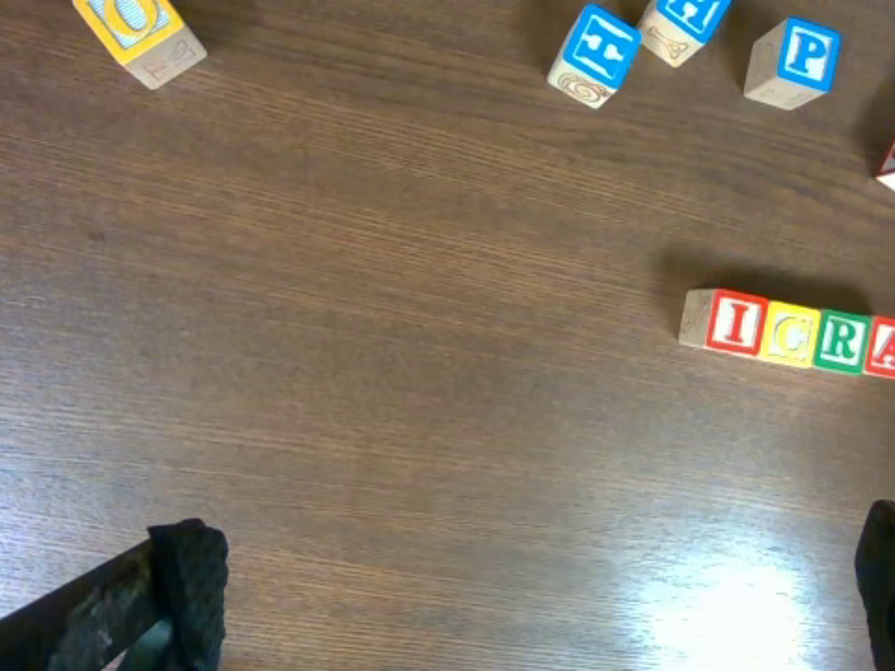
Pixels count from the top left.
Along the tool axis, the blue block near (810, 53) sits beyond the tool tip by ten inches.
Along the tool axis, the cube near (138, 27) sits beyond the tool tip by eight inches.
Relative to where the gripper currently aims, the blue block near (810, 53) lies six inches to the right and three inches up.
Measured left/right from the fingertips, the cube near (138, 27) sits six inches to the left.
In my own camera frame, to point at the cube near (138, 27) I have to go up.
